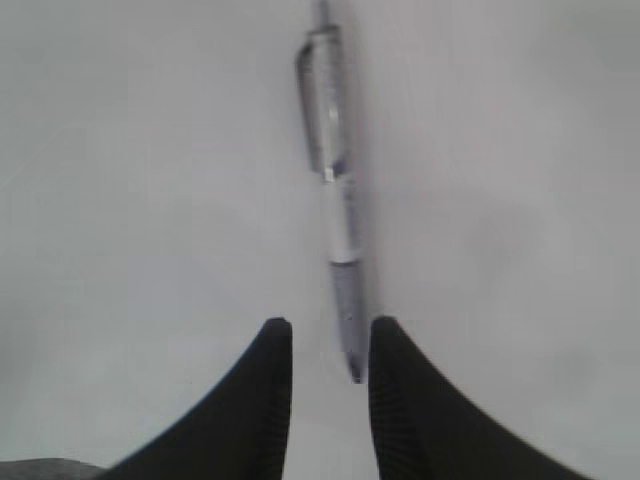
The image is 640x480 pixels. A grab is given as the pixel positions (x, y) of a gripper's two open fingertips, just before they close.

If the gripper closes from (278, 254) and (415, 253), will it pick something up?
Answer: Yes

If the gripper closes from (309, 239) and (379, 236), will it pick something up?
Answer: Yes

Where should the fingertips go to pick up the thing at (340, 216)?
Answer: [[299, 252], [391, 242]]

